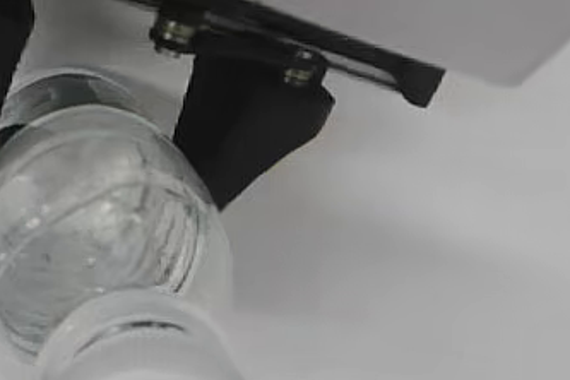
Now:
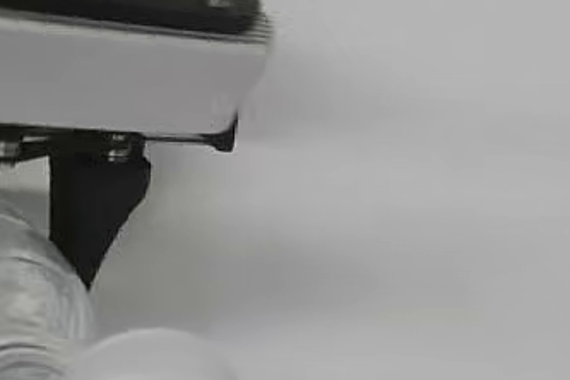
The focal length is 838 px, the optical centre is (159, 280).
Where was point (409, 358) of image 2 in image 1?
out of view
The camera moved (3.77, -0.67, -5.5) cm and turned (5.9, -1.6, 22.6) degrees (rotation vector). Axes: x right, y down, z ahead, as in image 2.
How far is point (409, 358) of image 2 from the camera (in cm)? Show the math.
In image 1: out of view, so can't triangulate
Depth by eye ≈ 37.1 cm
